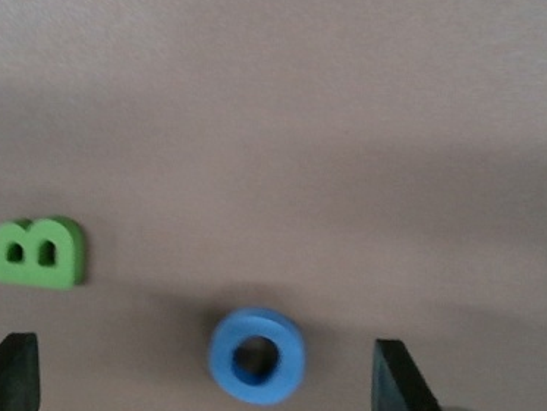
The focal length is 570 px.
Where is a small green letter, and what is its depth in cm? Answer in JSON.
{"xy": [34, 253], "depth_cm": 20.3}
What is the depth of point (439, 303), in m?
0.196
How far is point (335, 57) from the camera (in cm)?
18.8
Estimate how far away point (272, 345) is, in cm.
20.4
